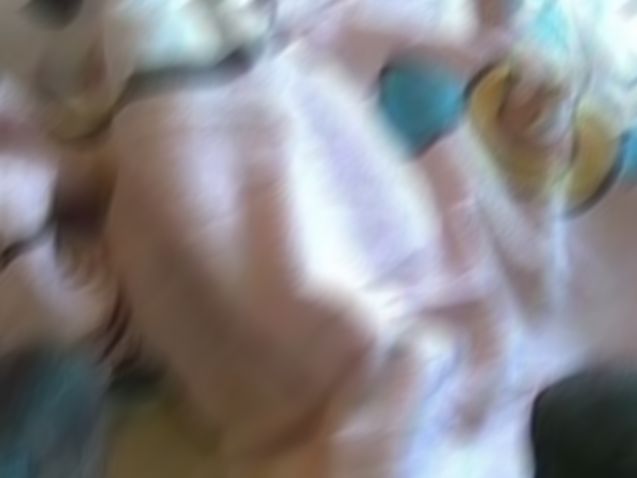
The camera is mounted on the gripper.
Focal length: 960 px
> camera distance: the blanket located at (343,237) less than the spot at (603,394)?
No
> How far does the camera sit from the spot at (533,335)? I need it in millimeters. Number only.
360
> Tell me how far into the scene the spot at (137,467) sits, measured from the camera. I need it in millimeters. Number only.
318
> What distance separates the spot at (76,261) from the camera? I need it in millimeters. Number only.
314
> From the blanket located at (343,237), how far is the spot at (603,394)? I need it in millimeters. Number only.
237
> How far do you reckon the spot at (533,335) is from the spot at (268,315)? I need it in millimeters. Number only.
117
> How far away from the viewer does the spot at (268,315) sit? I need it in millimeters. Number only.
293
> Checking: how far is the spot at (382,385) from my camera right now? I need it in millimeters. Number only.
283
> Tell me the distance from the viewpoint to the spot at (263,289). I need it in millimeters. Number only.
295
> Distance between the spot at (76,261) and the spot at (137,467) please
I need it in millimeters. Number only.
74
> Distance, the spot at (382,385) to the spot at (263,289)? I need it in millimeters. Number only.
48
